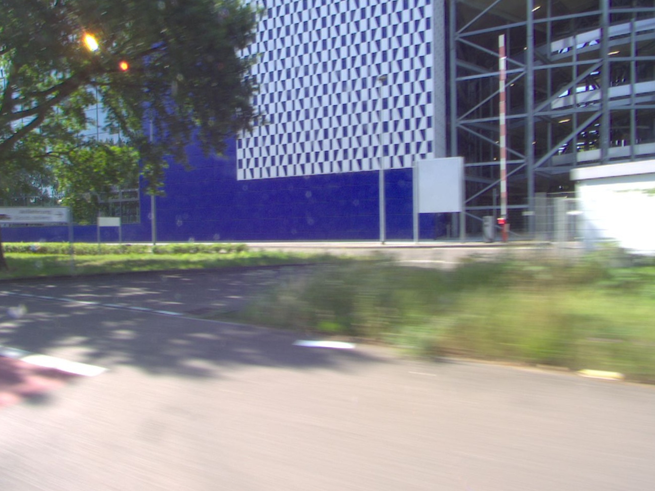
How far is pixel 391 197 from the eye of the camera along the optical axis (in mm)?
34148

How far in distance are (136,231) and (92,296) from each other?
35.5m

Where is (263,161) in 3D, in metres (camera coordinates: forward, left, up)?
(37.54, 4.89, 6.19)

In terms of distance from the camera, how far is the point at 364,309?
5836 millimetres

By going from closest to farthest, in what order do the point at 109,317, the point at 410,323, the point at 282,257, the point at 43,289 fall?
the point at 410,323 → the point at 109,317 → the point at 43,289 → the point at 282,257

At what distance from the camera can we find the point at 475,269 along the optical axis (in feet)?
26.5

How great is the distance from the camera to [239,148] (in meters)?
38.4

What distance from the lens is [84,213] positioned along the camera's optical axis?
21107mm

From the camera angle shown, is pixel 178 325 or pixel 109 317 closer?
pixel 178 325

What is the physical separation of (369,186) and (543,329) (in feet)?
99.0

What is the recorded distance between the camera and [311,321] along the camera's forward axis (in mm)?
6484

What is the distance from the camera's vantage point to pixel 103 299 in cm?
884

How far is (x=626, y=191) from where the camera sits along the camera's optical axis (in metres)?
11.0

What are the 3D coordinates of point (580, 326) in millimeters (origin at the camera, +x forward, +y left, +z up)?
(4992, -2341, -728)

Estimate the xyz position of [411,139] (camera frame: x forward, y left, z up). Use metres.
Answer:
(33.43, -5.42, 6.69)

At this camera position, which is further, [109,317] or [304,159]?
[304,159]

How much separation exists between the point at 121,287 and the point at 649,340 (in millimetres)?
9510

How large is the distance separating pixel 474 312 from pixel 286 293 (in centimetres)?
281

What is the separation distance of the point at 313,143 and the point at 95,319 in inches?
1186

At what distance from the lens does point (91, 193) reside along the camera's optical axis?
66.9 feet

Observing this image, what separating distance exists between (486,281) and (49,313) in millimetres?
6968

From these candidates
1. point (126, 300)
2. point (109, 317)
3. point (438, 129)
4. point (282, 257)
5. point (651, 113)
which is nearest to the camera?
point (109, 317)

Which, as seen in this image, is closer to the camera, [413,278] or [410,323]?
[410,323]
